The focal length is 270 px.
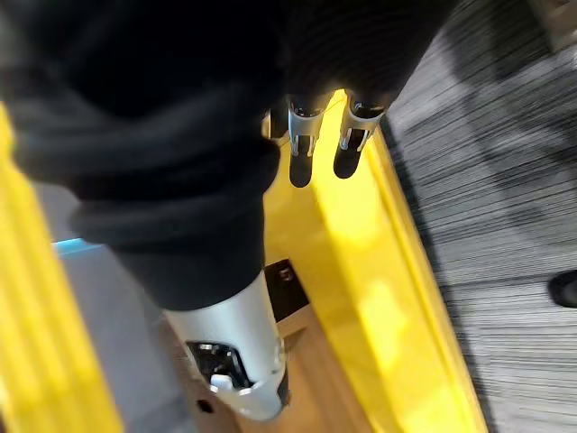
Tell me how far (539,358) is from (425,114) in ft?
1.552

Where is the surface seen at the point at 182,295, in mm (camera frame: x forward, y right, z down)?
(72, -26, 18)

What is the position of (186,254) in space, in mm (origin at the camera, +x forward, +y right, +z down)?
(64, -22, 6)

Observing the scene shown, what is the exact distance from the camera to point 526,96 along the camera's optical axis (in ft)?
1.338

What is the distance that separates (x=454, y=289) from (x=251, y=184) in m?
0.594

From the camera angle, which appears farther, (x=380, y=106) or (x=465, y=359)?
(x=465, y=359)

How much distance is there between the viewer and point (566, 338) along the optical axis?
43.1 cm

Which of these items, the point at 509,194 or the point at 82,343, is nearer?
the point at 82,343

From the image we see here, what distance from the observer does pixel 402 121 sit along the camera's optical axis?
532 millimetres

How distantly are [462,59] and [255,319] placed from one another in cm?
57.2

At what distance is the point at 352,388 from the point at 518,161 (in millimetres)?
511

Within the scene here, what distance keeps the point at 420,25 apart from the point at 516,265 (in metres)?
0.546

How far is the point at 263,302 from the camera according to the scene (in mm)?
88

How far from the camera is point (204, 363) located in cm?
8.8

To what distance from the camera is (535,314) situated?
0.454m

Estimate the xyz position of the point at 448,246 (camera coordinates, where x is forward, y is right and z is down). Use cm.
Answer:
(52.1, 32.2, 3.7)

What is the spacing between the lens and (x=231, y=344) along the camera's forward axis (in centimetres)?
8.5

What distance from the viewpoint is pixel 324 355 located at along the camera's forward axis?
1.846 ft

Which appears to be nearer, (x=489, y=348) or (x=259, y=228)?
(x=259, y=228)

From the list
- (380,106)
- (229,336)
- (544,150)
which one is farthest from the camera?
(544,150)

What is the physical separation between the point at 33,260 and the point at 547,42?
671 millimetres

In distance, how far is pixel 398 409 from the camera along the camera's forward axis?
49.7 centimetres

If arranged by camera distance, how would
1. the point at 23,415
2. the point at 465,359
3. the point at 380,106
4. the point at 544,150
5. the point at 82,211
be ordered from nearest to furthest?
the point at 82,211 → the point at 380,106 → the point at 23,415 → the point at 544,150 → the point at 465,359
